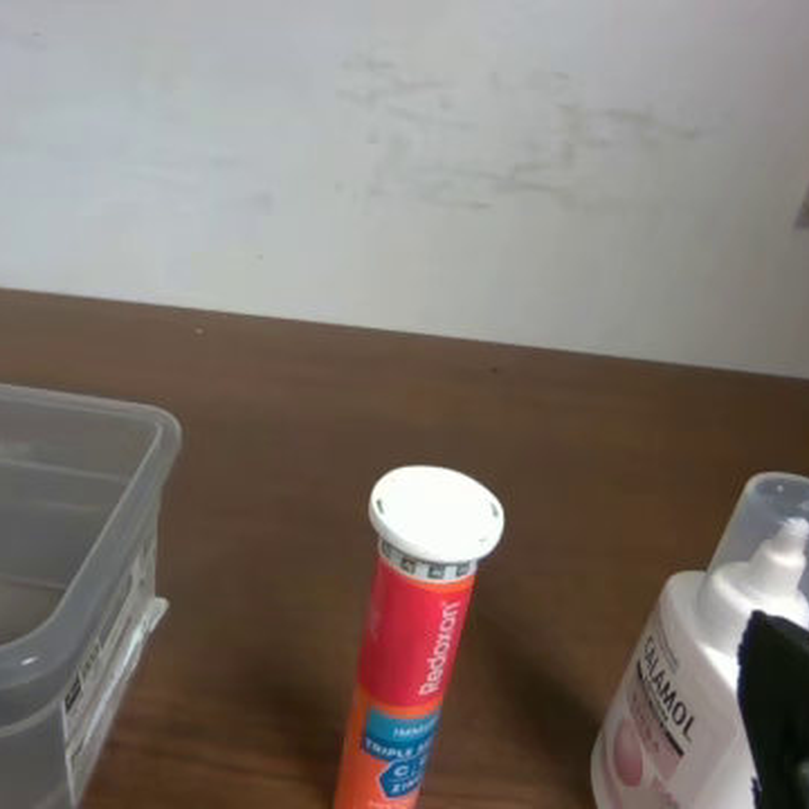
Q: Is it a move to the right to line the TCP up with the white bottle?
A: yes
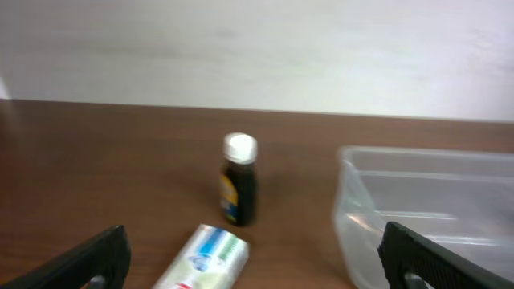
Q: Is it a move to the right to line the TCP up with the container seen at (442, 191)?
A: yes
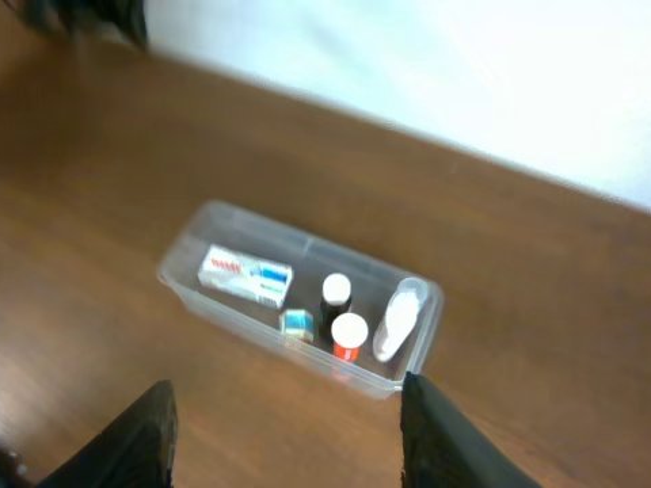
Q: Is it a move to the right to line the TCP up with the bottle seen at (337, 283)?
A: yes
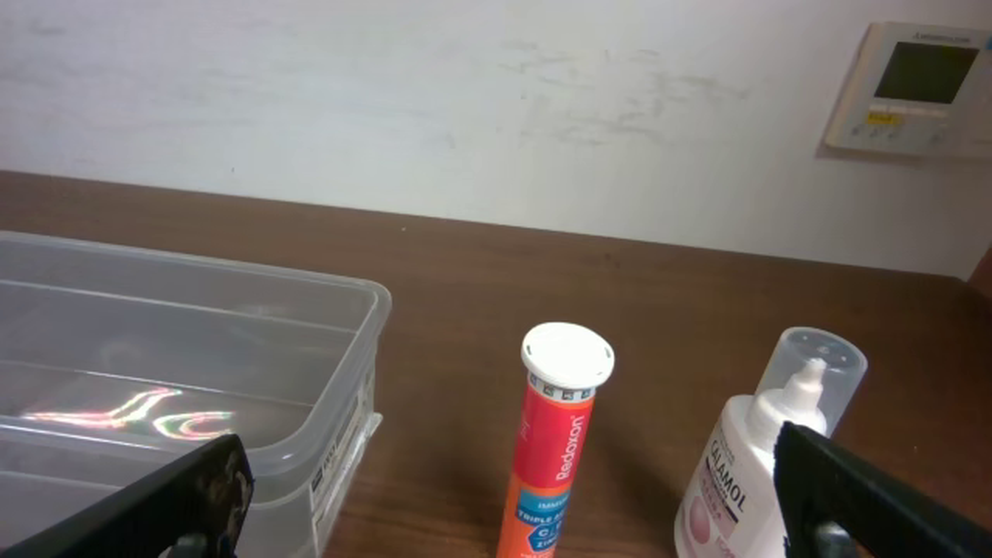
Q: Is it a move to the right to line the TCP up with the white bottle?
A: yes
